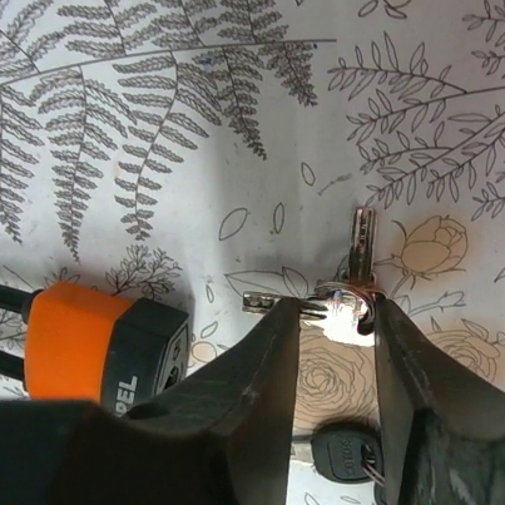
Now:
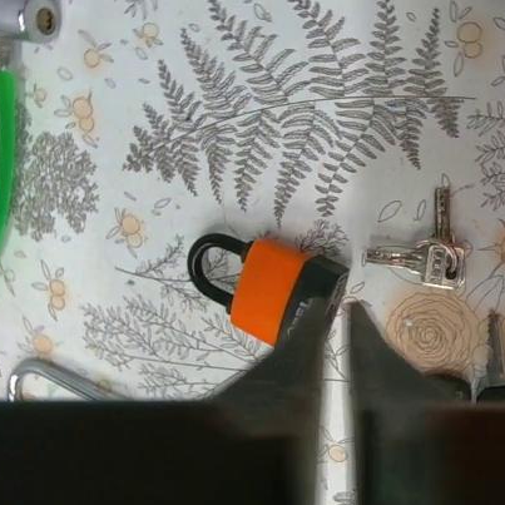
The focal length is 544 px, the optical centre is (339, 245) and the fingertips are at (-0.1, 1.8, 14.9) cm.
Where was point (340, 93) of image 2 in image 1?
[117, 48]
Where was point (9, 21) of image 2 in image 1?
out of view
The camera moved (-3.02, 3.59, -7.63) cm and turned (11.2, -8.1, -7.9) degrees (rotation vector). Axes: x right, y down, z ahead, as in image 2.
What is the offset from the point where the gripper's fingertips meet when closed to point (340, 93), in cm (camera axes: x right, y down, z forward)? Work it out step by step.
In image 1: (117, 48)
Lens distortion: small
Corrected for the turn = (117, 48) rotated by (-11.2, 8.1, 7.9) degrees = (230, 147)
Parallax in x = 230 - 340 = -110 px
Pixels from centre = 230 - 339 = -109 px
Depth = (focal length × move right - pixels from centre × move ahead) / parallax = (544 × (-3.02) - (-109) × (-7.63)) / (-110) = (-1642.88 - 831.67) / (-110) = -2474.55 / (-110) = 22.5 cm
Right of the camera = (x - centre x) × depth / focal length = (340 - 339) × 22.5 / 544 = 0.0 cm
Down from the camera = (y - centre y) × depth / focal length = (93 - 245) × 22.5 / 544 = -6.3 cm
From the fingertips = (right, down, depth) - fingertips = (0.0, -6.3, 22.5) - (-0.1, 1.8, 14.9) = (0.1, -8.1, 7.6) cm
Between the fingers? no
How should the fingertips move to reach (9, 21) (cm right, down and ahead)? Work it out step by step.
In image 1: out of view, so can't triangulate
Depth by eye ≈ 23.8 cm
Right of the camera ≈ -14.7 cm
Down from the camera ≈ -9.9 cm
From the fingertips = (right, down, depth) - fingertips = (-14.7, -9.9, 23.8) - (-0.1, 1.8, 14.9) = (-14.6, -11.7, 8.9) cm
Between the fingers? no
